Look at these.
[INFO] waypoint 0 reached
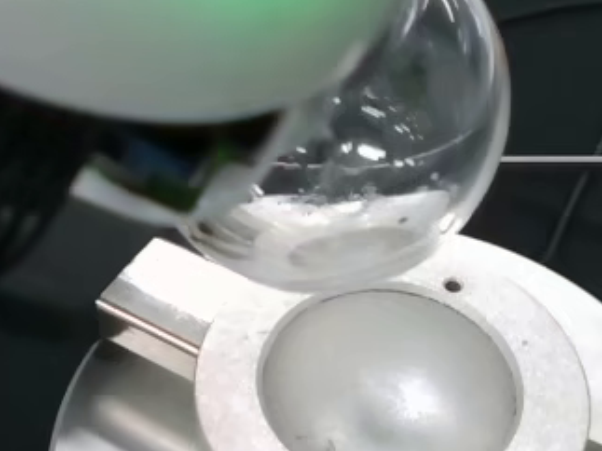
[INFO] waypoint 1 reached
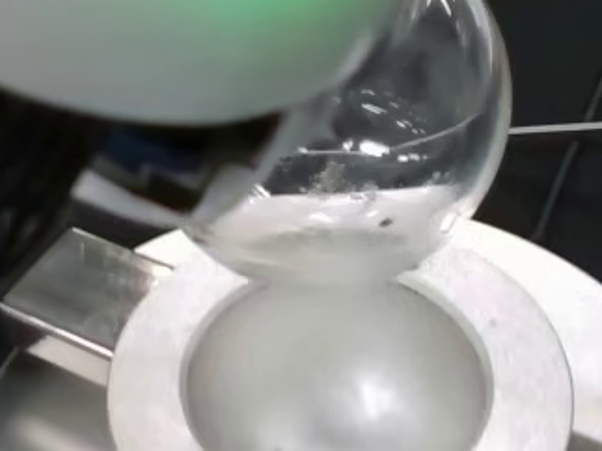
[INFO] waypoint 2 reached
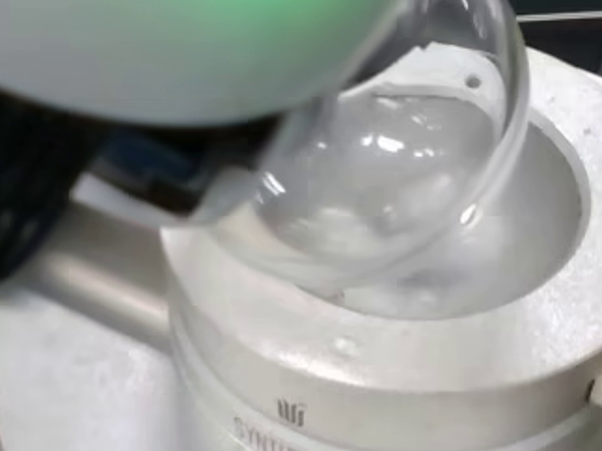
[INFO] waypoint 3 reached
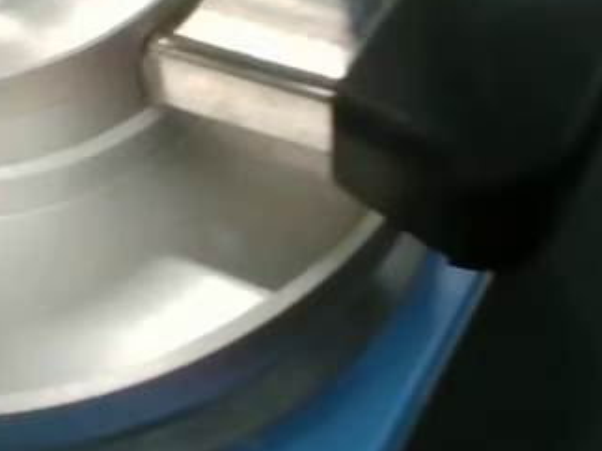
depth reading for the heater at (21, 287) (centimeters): 16.0
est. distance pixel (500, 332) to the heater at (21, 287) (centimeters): 13.1
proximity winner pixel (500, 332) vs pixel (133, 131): pixel (133, 131)
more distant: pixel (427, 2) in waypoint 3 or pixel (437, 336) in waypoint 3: pixel (437, 336) in waypoint 3
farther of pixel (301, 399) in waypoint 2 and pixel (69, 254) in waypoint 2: pixel (69, 254) in waypoint 2
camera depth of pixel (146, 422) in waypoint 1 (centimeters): 18.5
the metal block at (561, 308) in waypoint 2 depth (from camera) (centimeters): 16.0
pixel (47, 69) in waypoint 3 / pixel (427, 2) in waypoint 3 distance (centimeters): 5.0
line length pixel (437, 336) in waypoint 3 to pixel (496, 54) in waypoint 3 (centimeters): 6.5
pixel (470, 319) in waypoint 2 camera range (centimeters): 15.9
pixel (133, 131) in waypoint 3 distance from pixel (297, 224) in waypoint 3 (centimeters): 2.8
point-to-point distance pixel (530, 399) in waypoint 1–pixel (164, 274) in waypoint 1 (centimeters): 7.1
